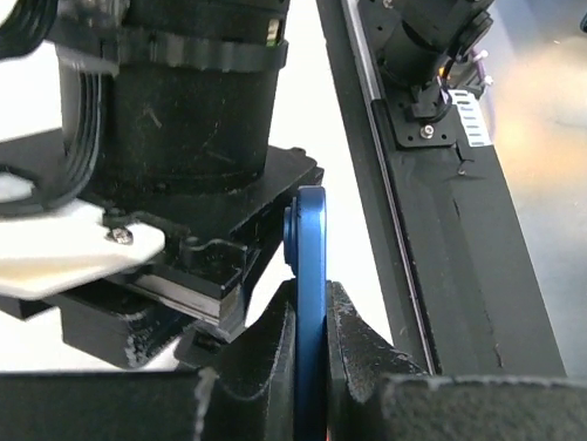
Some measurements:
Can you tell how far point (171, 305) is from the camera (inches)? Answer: 4.3
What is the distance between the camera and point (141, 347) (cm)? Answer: 11.3
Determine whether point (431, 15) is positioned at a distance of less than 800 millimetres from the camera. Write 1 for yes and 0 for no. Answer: 1
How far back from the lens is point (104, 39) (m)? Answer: 0.102
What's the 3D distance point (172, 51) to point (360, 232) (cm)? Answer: 35.3
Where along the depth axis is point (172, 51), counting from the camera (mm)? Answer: 105
